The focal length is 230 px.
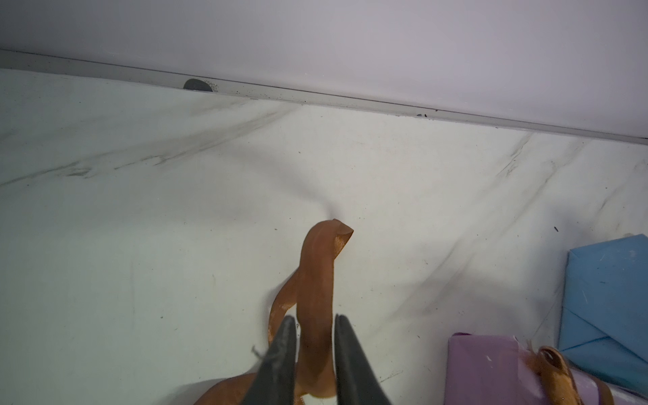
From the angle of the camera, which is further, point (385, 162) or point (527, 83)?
point (527, 83)

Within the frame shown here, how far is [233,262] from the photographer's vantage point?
0.661 feet

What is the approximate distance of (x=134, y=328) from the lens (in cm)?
17.2

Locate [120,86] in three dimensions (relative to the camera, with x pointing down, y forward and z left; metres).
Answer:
(-0.101, 0.218, 0.190)

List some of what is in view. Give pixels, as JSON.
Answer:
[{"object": "ribbon", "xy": [316, 273]}]

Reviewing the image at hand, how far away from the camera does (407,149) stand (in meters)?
0.289

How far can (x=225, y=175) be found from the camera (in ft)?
0.723

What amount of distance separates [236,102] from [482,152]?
1.086 ft

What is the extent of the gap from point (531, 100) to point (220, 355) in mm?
516

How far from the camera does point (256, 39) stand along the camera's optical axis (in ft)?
0.763

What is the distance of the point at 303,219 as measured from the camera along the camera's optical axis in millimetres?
229

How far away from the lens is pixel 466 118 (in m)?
0.348

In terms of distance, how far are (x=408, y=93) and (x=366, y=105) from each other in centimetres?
7.1

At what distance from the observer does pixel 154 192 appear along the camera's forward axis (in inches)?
7.90

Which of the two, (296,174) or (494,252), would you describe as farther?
(494,252)

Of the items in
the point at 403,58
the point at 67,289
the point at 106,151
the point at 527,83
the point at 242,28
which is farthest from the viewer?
the point at 527,83

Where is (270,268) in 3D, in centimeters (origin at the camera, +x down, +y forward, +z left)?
(5.9, 20.8, 4.4)

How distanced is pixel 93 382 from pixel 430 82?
1.413 feet
